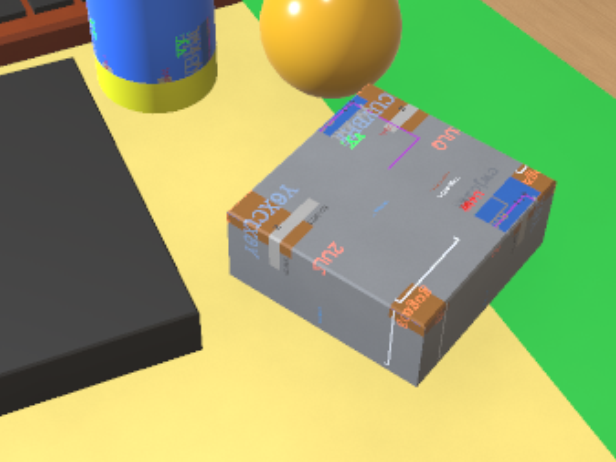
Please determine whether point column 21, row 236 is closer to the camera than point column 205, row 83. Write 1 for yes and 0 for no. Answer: 1
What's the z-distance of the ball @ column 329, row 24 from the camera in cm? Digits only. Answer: 48.3
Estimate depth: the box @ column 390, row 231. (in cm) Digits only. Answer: 43.3
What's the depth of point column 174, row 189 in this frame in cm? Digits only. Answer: 48.9
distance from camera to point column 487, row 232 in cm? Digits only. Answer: 43.3
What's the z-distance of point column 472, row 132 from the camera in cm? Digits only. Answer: 51.4
